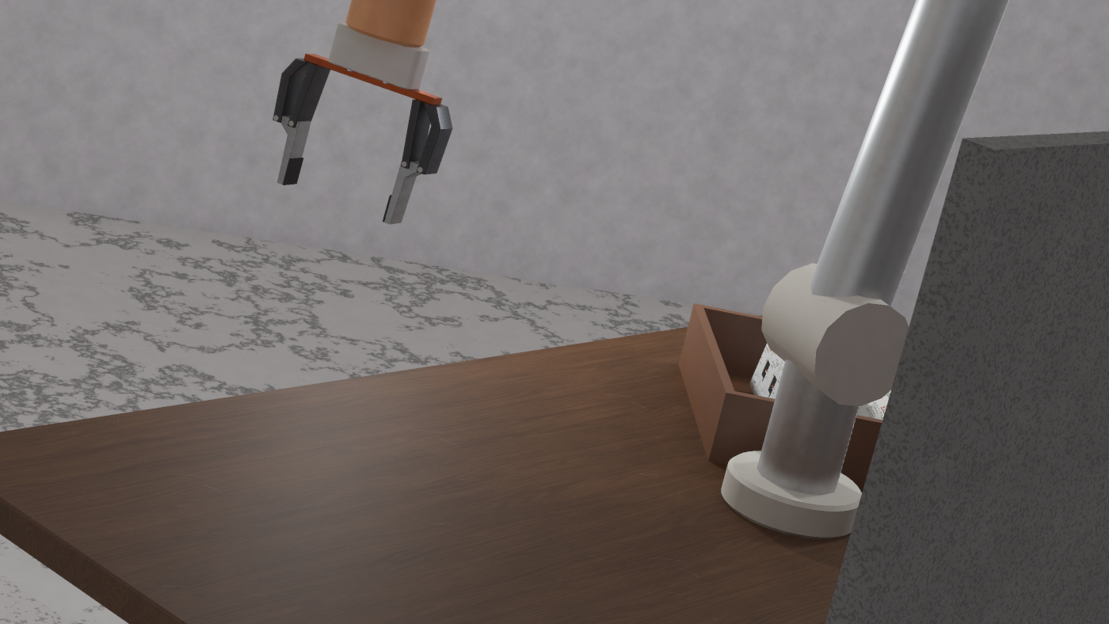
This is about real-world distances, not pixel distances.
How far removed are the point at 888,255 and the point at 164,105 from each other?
11.922ft

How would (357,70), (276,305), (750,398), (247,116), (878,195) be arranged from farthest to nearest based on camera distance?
(247,116), (276,305), (750,398), (878,195), (357,70)

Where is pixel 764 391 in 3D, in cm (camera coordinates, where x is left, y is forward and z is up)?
(-22.8, 233.0, -8.6)

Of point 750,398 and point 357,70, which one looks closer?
point 357,70

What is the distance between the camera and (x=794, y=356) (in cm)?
200.6

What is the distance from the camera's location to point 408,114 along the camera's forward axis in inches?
215.86

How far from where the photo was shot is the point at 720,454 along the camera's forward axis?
2.167 m

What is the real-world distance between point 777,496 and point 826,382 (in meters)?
0.121

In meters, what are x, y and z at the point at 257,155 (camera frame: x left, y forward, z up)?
(0.752, 5.436, 0.397)

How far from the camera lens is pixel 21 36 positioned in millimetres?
5215

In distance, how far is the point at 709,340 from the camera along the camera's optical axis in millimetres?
2308

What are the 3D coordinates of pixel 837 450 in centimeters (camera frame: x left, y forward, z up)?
(-26.9, 203.5, -13.2)

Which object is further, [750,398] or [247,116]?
[247,116]

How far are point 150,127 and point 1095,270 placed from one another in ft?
14.184

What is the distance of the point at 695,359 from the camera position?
2.350m

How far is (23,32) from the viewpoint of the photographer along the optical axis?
5.213 metres

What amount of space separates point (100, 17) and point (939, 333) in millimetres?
4363

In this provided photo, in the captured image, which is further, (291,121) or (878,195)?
(878,195)

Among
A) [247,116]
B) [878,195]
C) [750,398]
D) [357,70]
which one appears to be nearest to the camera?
[357,70]

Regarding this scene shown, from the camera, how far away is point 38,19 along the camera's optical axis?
5.210 meters

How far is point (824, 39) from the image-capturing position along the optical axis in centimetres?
565.2

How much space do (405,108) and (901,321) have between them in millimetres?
3600

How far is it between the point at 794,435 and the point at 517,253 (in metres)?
3.669
